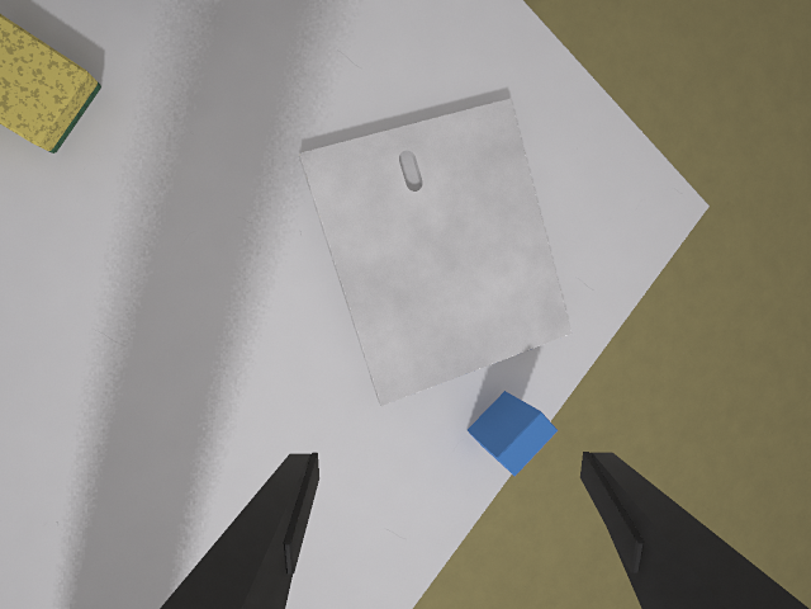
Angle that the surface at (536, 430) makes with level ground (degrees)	0
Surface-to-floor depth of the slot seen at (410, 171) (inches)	0.3
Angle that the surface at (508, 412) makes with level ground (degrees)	90
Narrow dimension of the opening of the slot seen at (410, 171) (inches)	0.5
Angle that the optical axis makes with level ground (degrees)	76
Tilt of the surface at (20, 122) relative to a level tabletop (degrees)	0
